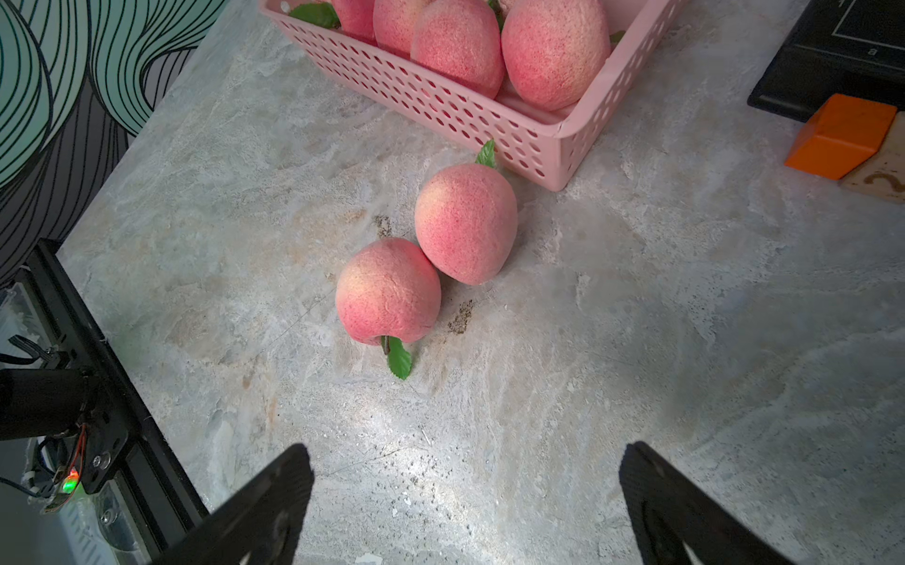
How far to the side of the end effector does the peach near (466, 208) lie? 0.4 cm to the right
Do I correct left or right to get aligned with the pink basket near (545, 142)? Right
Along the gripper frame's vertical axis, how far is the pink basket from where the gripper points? 7.1 cm up
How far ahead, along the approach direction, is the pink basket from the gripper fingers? 14.5 cm
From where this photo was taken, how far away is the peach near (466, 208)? 19.9 cm
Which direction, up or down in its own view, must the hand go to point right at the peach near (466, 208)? Up
